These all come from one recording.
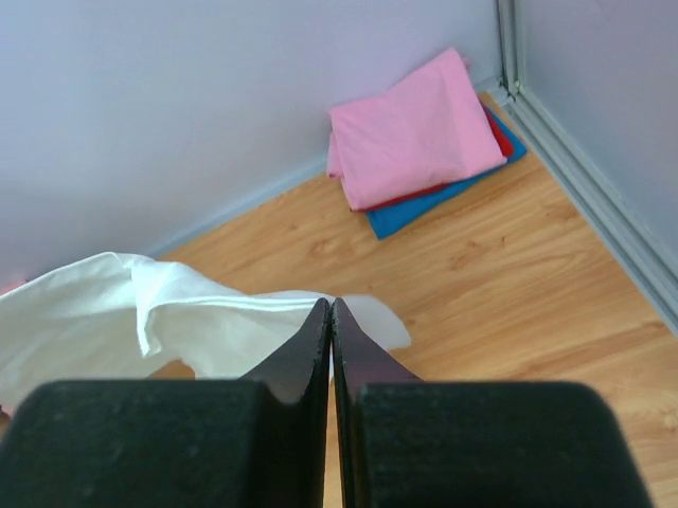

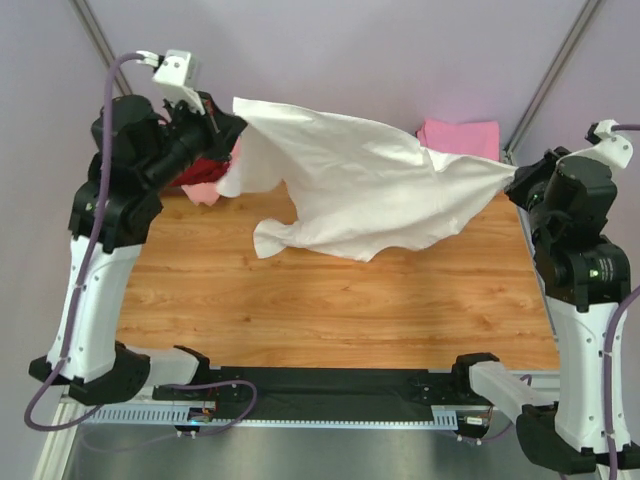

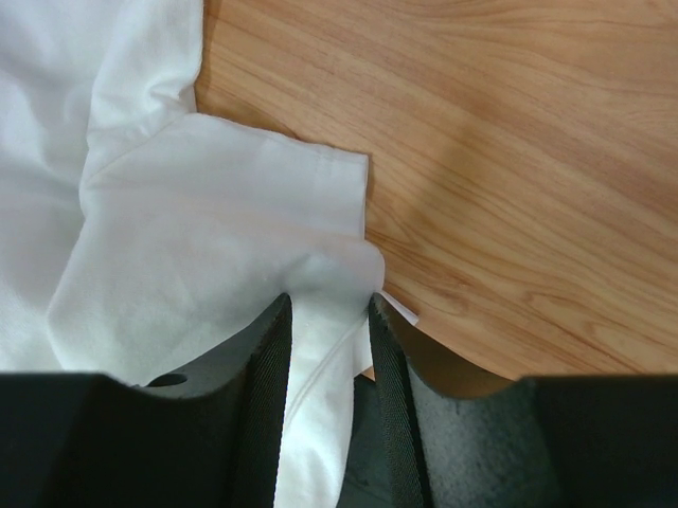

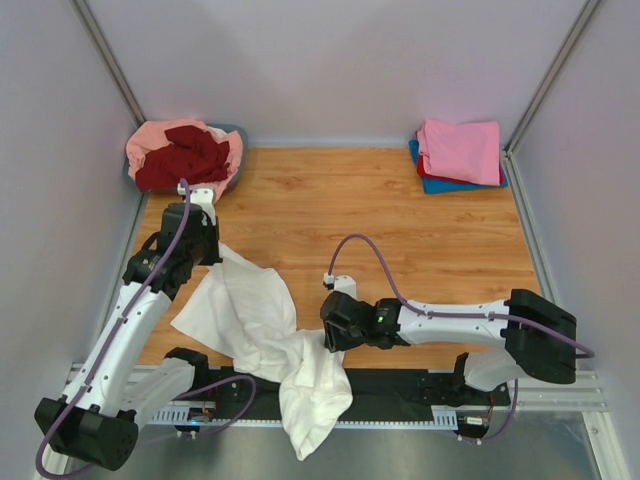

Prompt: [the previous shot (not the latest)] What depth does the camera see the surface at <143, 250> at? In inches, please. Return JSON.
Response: {"value_in": 5.4}

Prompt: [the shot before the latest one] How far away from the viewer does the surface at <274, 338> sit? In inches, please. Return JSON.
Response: {"value_in": 4.2}

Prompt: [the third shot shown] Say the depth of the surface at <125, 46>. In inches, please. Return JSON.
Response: {"value_in": 5.7}

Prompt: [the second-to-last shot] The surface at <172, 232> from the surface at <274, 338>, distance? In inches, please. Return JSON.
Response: {"value_in": 2.4}

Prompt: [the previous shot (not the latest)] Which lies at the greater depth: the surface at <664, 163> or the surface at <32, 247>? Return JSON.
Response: {"value": "surface at <32, 247>"}

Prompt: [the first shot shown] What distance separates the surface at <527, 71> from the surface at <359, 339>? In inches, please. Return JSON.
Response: {"value_in": 28.3}

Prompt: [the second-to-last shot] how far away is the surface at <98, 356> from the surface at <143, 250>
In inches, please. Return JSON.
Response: {"value_in": 1.5}

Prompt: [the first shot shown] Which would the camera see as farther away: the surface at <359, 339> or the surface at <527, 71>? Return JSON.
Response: {"value": "surface at <527, 71>"}

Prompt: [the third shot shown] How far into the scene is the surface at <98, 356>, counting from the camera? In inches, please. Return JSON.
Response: {"value_in": 5.3}

